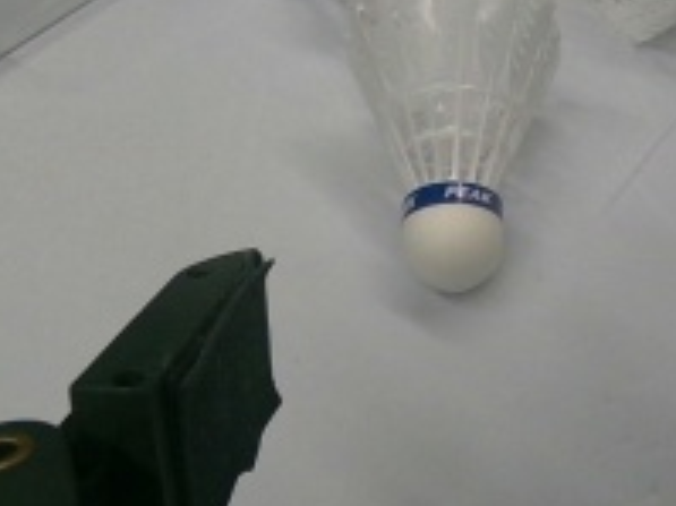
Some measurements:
[request] I need to know which of the spot at pixel (x=293, y=8) and the spot at pixel (x=443, y=66) is farther from the camera.
[reply] The spot at pixel (x=293, y=8)
[request] I need to know which of the spot at pixel (x=572, y=483) and the spot at pixel (x=185, y=157) is farther from the camera.
[reply] The spot at pixel (x=185, y=157)
[request] I need to know which of the spot at pixel (x=202, y=429) and the spot at pixel (x=39, y=382) is farther from the camera.
[reply] The spot at pixel (x=39, y=382)
[request] I'd like the distance from the camera to the spot at pixel (x=157, y=76).
[reply] About 292 millimeters
